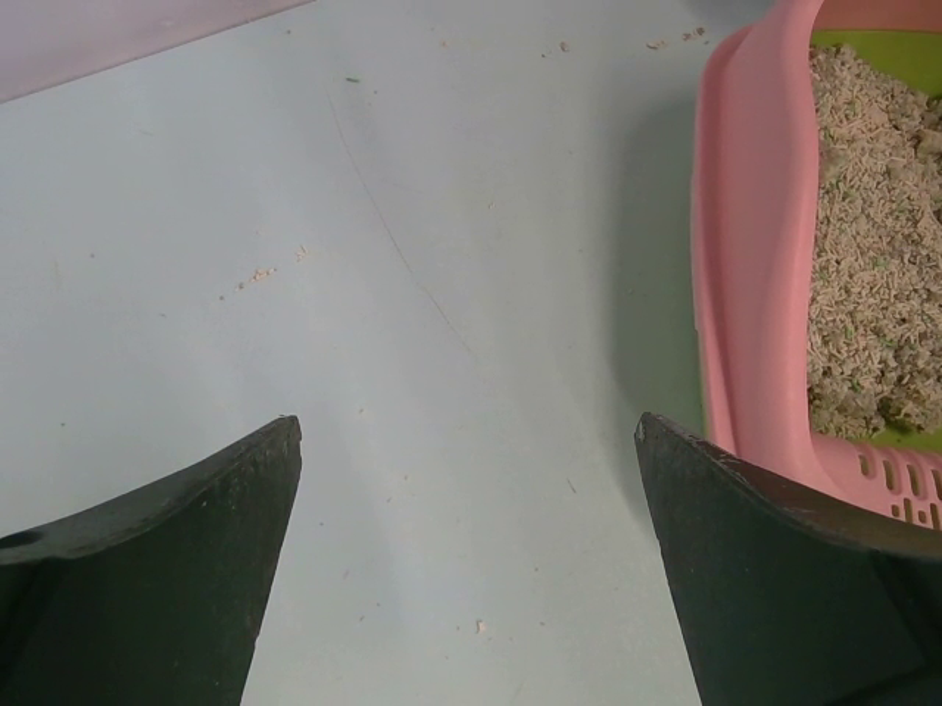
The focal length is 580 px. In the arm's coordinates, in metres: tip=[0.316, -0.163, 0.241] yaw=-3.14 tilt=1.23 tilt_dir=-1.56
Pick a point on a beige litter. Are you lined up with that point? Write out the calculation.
Beige litter: pixel (875, 322)
Going straight down, the gripper lands at: (481, 507)
Offset right in the picture ~ 0.260 m
Offset up in the picture ~ 0.113 m
Picture right, in the arm's axes = (cos(yaw), sin(yaw)) = (cos(-3.14), sin(-3.14)) = (-1.000, -0.002)
Picture up, in the arm's axes = (-sin(yaw), cos(yaw)) = (0.002, -1.000)
Move = offset right * picture right + offset up * picture up = 0.260 * (-1.000, -0.002) + 0.113 * (0.002, -1.000) = (-0.260, -0.114) m
Target = tip + move = (0.316, -0.163) + (-0.260, -0.114) = (0.056, -0.277) m
Length of the move = sqrt((-0.260)**2 + (-0.114)**2) = 0.284 m
Lined up (within 0.02 m)? 0.284 >= 0.02, so no
